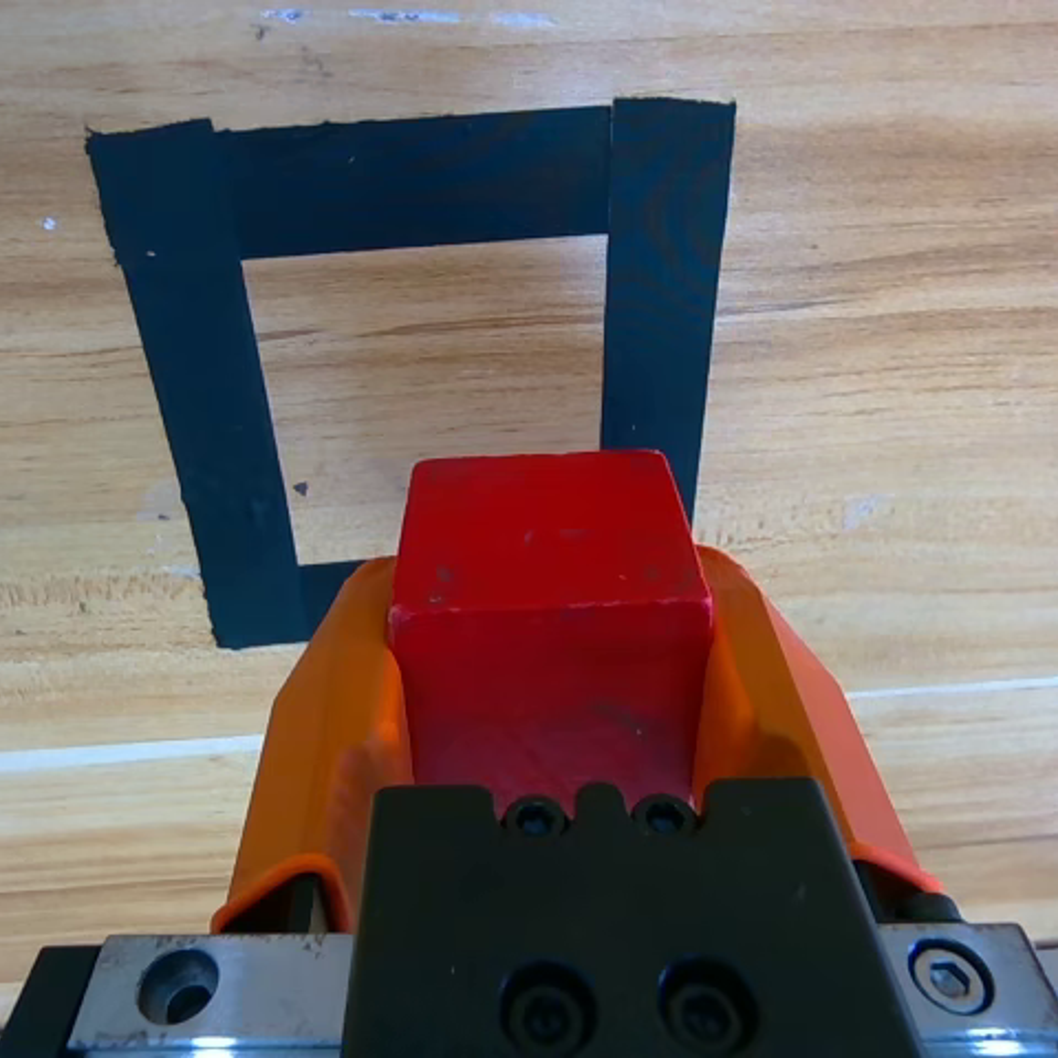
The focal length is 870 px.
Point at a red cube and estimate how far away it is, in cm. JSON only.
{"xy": [545, 576], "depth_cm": 11.0}
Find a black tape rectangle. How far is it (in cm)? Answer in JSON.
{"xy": [201, 395], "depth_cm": 15.8}
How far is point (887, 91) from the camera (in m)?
0.137
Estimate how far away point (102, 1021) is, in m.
0.070
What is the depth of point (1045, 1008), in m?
0.065
